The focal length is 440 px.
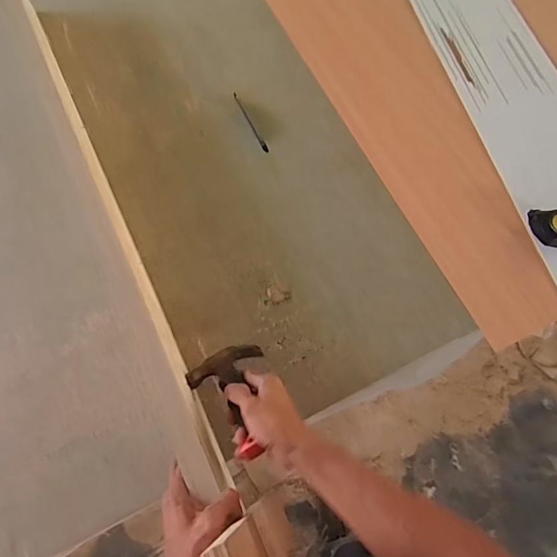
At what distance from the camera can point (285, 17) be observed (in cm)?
92.3

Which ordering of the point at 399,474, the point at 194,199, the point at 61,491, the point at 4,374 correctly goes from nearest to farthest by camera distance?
the point at 61,491
the point at 4,374
the point at 194,199
the point at 399,474

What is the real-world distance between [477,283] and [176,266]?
1.560 ft

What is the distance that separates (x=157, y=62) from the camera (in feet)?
2.892

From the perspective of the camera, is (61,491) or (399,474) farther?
(399,474)

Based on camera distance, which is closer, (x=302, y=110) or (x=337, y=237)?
(x=337, y=237)

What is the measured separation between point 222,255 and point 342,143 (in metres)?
0.297

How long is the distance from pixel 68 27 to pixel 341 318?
2.724ft

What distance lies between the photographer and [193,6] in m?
0.930

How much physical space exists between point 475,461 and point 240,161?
42.39 inches

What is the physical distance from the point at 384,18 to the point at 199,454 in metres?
0.889

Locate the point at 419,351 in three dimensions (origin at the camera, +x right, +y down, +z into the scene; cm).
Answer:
(20.6, 10.5, 64.6)

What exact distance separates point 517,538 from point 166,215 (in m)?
1.246

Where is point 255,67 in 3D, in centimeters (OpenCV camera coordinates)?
(-4.5, -42.1, 85.7)

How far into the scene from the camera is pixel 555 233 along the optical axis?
662 mm

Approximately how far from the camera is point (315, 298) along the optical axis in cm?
69.4

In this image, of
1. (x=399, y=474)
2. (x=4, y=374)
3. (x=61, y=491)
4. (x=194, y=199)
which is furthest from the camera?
(x=399, y=474)

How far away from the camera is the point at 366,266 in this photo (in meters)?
0.711

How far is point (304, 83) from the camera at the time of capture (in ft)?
2.722

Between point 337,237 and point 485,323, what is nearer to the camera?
point 485,323

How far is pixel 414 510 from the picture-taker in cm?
42.6

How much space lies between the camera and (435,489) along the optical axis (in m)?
1.275

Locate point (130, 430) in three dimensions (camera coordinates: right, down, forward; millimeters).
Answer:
(-202, 206, 639)
